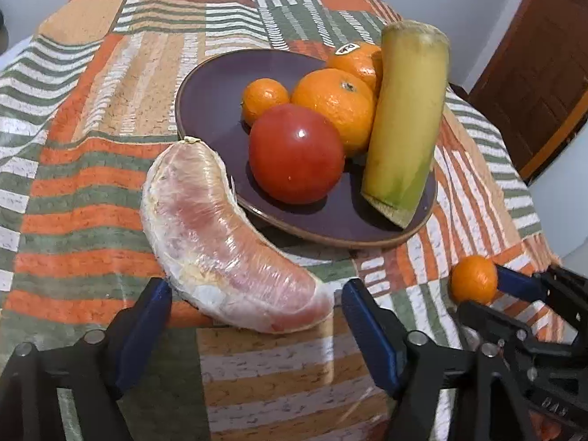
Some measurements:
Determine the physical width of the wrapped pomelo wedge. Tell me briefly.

About 4.4 cm, judging by the image.

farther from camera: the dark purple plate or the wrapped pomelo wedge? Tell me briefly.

The dark purple plate, it's more distant.

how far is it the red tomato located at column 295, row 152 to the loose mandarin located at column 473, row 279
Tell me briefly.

Approximately 13.7 cm.

